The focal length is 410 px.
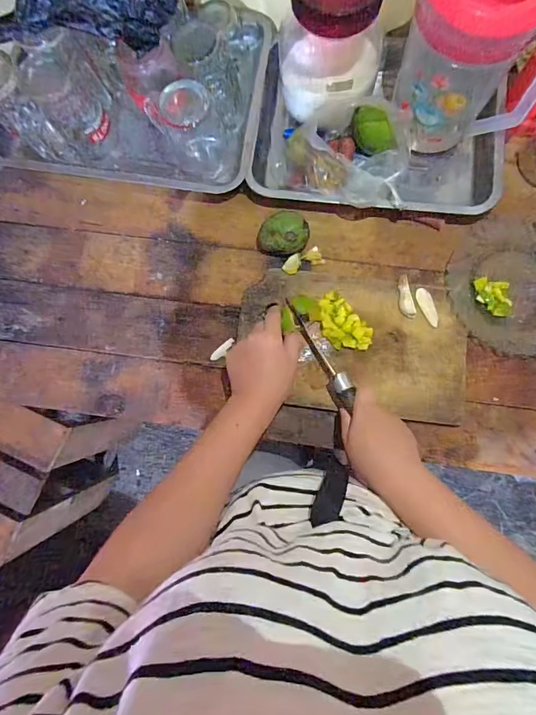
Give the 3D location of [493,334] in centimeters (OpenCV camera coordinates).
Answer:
(30.3, -3.2, 54.6)

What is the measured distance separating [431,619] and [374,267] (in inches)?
17.44

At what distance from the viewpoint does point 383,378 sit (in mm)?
537

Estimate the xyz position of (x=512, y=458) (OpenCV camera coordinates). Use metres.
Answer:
(0.312, 0.126, 0.534)

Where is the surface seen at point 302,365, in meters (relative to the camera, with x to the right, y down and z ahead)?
(0.045, 0.008, 0.539)

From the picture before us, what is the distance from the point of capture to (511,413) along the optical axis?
53.7cm

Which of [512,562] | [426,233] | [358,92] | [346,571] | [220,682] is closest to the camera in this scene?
[220,682]

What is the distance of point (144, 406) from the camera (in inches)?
22.60

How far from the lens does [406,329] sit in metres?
0.541

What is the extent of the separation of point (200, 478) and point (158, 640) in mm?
198

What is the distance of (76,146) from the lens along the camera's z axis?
58.3cm

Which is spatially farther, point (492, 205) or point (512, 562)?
point (492, 205)

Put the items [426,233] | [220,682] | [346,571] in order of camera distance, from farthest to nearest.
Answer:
[426,233] → [346,571] → [220,682]

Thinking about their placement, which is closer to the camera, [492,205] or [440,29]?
[440,29]

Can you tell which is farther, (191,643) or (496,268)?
(496,268)

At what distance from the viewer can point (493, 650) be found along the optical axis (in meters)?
0.203

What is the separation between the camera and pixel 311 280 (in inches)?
22.02

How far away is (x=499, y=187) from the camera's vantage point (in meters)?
0.526

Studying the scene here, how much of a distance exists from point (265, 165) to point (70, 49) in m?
0.284

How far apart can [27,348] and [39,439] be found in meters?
0.375

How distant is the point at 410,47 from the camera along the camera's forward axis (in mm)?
432

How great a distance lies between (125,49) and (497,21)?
0.427 metres

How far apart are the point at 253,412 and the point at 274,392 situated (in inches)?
1.40
